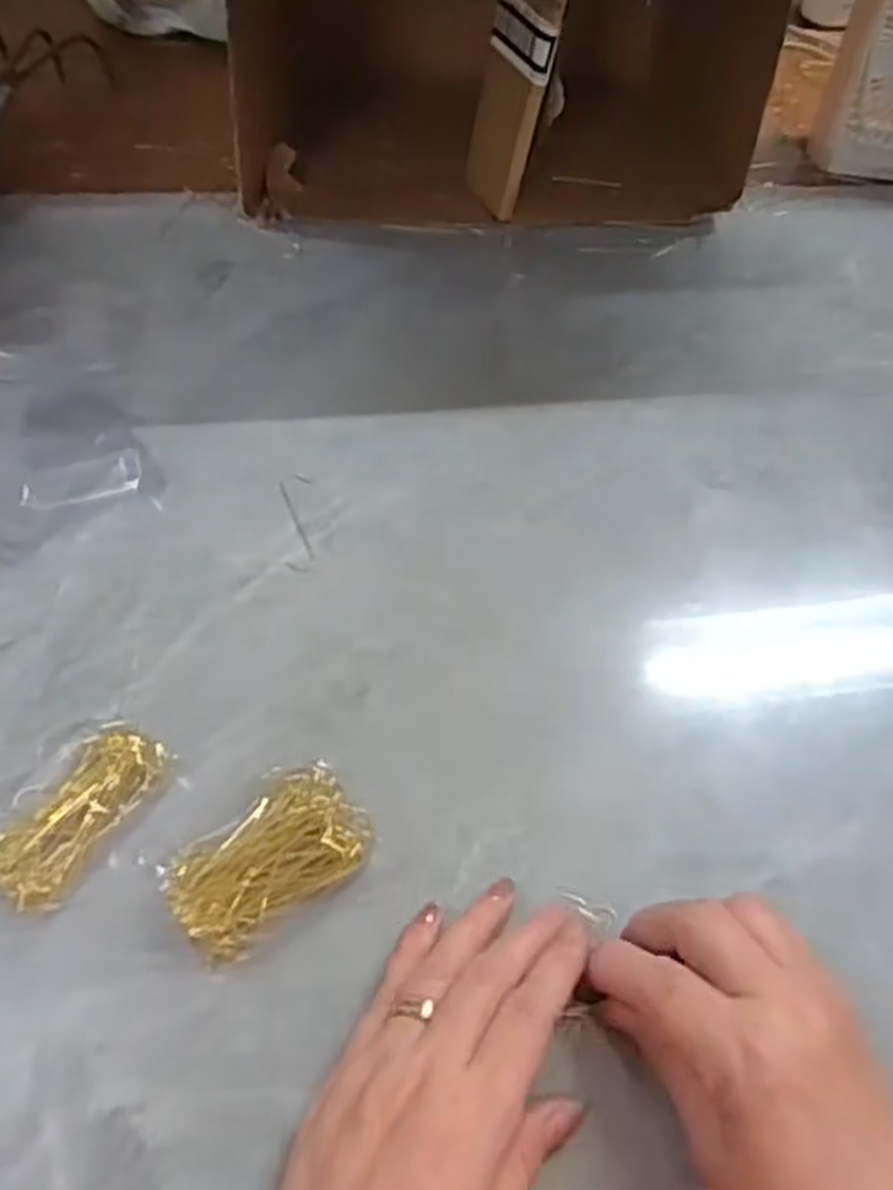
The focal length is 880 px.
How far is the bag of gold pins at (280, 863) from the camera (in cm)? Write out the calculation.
Edges: (182, 930), (349, 800)
Real size: about 8.5 cm
Size in pixels = sqrt((349 - 182)^2 + (930 - 800)^2) = 212 px
Depth = focal length * real size / size in pixels = 880 * 8.5 / 212 = 35.3 cm
